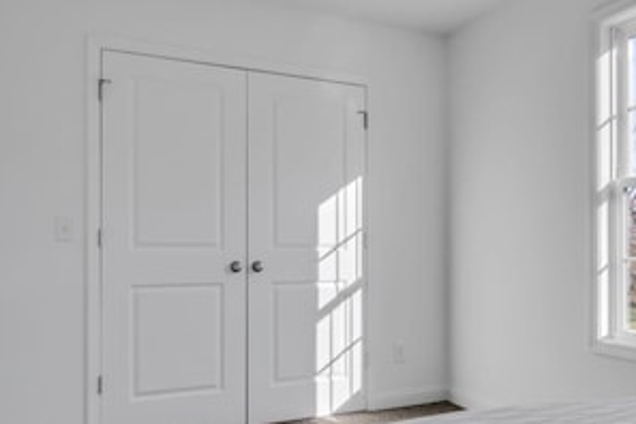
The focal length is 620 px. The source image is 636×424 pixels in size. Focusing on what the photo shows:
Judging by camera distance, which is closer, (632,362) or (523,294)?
(632,362)

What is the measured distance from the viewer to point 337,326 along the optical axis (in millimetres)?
3698

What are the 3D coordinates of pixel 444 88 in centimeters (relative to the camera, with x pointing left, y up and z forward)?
(-83, 80, 409)

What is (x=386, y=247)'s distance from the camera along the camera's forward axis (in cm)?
386

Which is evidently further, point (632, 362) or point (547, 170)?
point (547, 170)

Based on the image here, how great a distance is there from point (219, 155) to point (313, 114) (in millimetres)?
633

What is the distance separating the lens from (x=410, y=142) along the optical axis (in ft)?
13.0

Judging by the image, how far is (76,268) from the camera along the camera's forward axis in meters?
3.09

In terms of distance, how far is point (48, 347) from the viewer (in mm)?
3011

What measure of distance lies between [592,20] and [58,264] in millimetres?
2811

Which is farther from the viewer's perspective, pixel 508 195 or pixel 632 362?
pixel 508 195

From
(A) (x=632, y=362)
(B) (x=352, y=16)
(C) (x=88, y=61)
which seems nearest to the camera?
(A) (x=632, y=362)

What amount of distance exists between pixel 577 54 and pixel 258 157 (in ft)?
5.70

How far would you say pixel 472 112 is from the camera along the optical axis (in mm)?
3819

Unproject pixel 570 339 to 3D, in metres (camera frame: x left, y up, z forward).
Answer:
(-1.25, -0.63, 3.00)

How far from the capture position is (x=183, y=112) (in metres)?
3.35

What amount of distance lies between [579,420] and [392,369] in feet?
9.00

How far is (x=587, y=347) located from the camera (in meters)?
2.88

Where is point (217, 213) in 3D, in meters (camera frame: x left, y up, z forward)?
(0.54, -0.01, 3.40)

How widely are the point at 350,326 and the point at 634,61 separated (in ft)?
6.84

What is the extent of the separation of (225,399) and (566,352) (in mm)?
1805

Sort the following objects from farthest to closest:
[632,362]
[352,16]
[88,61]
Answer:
[352,16], [88,61], [632,362]

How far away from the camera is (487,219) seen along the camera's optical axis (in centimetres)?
363
